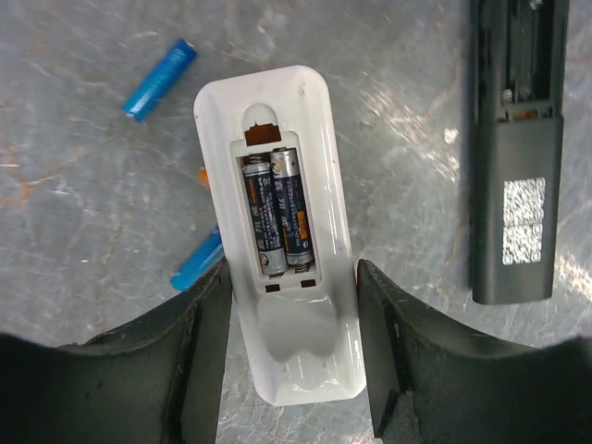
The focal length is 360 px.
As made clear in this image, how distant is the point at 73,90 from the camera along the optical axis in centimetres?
17.0

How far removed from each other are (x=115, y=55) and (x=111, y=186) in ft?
0.202

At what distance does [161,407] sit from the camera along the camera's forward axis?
0.224 feet

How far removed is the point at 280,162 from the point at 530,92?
0.119m

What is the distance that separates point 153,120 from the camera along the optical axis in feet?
0.569

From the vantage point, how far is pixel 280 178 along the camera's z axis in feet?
0.414

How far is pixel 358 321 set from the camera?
14.3cm

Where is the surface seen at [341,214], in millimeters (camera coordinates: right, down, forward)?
(14, -3, 130)

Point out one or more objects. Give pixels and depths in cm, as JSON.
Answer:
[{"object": "white remote", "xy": [278, 121], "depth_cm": 12.1}, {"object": "black remote", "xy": [513, 149], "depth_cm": 16.2}]

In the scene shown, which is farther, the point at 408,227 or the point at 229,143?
the point at 408,227

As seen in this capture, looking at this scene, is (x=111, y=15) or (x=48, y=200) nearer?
(x=111, y=15)

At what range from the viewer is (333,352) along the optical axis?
0.143 m

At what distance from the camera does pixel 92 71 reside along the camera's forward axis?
0.168 metres

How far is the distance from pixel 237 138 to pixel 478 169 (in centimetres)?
11.6

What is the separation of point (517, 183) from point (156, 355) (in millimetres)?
166

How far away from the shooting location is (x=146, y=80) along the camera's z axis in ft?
0.529

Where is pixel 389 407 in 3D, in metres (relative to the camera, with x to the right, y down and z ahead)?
(0.023, 0.049, 0.096)

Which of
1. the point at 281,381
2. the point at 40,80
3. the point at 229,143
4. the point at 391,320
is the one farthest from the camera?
the point at 40,80
